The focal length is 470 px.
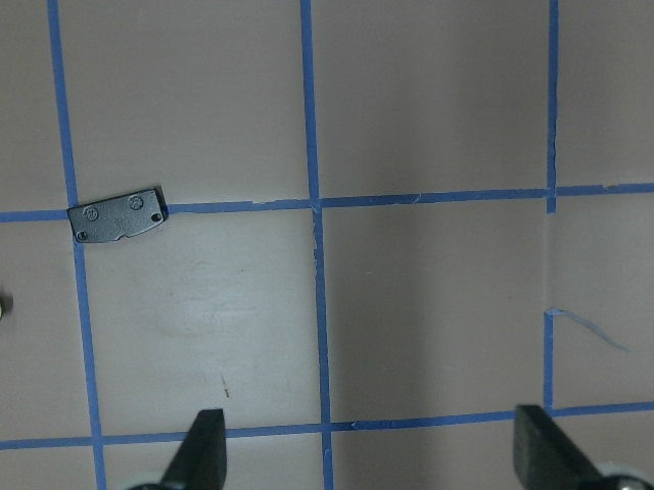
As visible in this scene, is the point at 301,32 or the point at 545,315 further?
the point at 545,315

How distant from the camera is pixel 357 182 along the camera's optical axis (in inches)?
18.82

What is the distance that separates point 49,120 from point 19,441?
33.4 cm

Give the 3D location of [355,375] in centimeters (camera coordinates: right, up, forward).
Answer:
(2.7, -13.6, 50.2)

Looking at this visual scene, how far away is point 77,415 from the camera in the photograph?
494 mm

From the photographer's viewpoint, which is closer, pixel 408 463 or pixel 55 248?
pixel 55 248

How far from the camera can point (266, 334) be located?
0.493 m

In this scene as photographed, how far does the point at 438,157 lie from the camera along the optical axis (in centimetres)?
47.9

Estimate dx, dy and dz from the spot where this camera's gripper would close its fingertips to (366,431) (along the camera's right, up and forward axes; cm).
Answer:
(2.7, -14.1, 34.9)

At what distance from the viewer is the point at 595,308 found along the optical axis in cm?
50.4

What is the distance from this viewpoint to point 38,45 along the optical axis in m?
0.449

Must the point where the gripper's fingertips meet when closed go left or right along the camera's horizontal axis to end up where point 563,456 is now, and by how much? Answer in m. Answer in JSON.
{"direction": "right", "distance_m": 0.044}

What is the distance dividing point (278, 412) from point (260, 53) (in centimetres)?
36.7

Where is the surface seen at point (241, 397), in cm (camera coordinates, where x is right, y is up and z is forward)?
(-9.3, -15.9, 49.9)

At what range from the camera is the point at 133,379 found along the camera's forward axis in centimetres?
49.2

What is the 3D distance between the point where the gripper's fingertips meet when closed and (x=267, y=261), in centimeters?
33.5

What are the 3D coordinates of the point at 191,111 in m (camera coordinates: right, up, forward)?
(-0.135, 0.132, 0.463)

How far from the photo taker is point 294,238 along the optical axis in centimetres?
48.2

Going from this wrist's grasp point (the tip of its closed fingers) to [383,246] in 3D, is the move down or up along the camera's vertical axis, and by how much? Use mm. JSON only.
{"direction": "up", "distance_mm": 58}

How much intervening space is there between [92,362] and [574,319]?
1.666 feet

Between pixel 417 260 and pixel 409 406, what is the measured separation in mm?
158

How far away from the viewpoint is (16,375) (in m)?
0.487

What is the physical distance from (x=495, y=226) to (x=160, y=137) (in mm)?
348

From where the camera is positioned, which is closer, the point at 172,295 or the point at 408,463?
the point at 172,295

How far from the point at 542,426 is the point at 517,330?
0.402m
